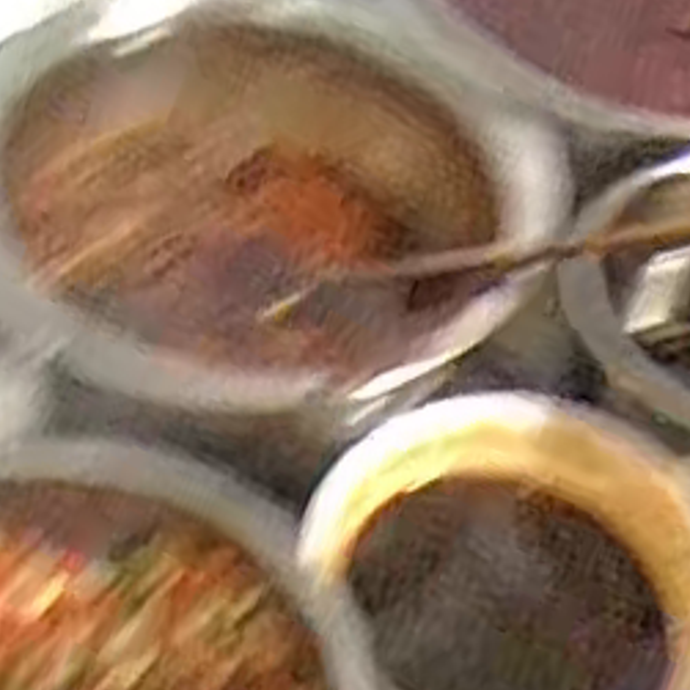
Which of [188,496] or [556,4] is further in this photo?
[556,4]

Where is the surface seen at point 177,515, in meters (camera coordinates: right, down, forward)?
(-0.070, 0.071, 0.640)

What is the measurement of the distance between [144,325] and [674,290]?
0.842ft

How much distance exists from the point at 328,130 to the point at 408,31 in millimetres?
65

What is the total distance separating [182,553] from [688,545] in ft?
0.72

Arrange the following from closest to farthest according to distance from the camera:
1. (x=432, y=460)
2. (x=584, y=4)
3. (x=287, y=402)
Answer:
(x=287, y=402) < (x=432, y=460) < (x=584, y=4)

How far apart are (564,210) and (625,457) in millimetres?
111

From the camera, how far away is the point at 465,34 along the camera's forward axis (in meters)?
0.74

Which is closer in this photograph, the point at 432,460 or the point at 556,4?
the point at 432,460

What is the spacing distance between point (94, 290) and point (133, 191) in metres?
0.05

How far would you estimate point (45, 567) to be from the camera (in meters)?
0.66

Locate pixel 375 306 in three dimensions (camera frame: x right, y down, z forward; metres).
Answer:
(0.015, -0.019, 0.748)

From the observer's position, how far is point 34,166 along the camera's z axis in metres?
0.78

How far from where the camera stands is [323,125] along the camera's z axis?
0.78m

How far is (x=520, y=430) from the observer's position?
0.68m

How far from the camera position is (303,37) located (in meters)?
0.76

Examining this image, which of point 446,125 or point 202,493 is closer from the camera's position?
point 202,493

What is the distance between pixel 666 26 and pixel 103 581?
520mm

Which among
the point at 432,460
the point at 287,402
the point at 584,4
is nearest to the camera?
the point at 287,402

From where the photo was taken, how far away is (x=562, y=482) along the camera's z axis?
689 millimetres

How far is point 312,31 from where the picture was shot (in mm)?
764

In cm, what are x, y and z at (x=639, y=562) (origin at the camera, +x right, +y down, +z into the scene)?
(13.3, 9.8, 70.0)

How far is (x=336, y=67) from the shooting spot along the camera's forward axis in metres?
0.77
